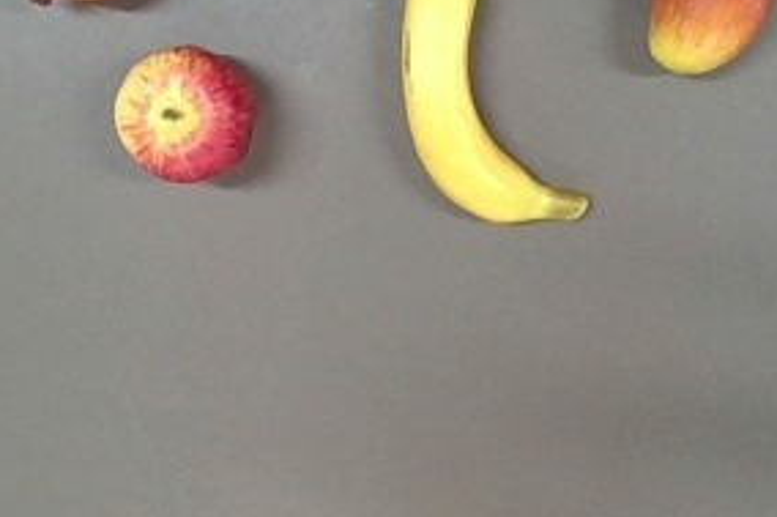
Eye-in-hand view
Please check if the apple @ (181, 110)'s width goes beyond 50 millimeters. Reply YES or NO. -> YES
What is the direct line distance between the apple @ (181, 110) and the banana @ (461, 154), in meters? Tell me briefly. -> The apple @ (181, 110) and the banana @ (461, 154) sit about 0.148 meters from each other.
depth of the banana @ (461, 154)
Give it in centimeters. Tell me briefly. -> From the viewpoint of this photo, the banana @ (461, 154) is 56.8 centimeters away.
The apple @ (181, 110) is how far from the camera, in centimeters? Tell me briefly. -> The camera sees the apple @ (181, 110) at a depth of 54.9 centimeters.
